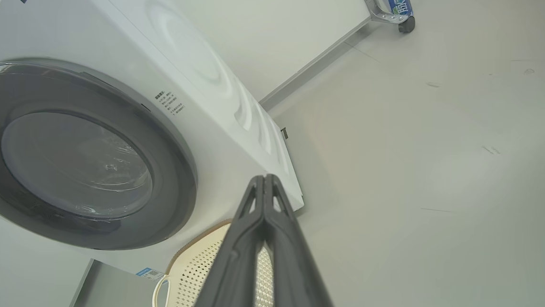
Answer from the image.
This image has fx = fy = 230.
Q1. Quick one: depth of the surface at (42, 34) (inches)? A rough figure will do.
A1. The surface at (42, 34) sits 12 in from the camera.

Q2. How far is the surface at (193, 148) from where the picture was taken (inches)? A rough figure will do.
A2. In this image, the depth of the surface at (193, 148) is roughly 18 in.

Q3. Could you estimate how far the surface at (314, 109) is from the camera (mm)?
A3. In this image, the depth of the surface at (314, 109) is roughly 935 mm.

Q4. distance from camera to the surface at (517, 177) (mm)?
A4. Relative to the camera, the surface at (517, 177) sits at a depth of 408 mm.

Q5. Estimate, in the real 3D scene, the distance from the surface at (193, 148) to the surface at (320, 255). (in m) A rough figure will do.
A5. The 3D distance between the surface at (193, 148) and the surface at (320, 255) comes to 0.37 m.

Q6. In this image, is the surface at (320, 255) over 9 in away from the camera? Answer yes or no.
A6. yes

